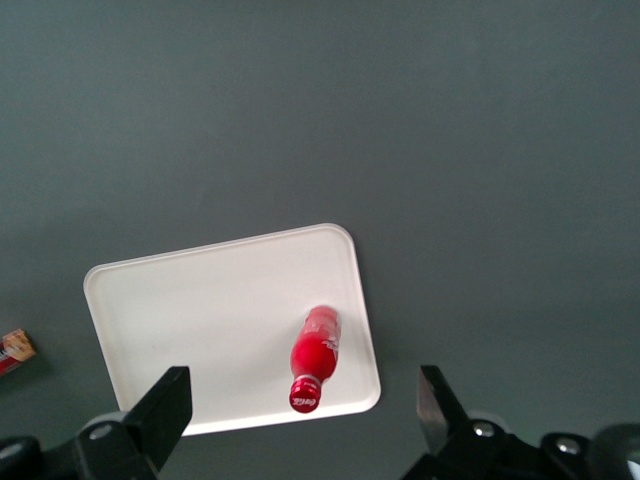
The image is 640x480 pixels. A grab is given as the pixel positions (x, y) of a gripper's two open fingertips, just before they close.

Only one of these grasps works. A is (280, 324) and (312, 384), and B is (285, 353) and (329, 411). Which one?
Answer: B

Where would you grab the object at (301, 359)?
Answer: [[283, 368], [335, 378]]

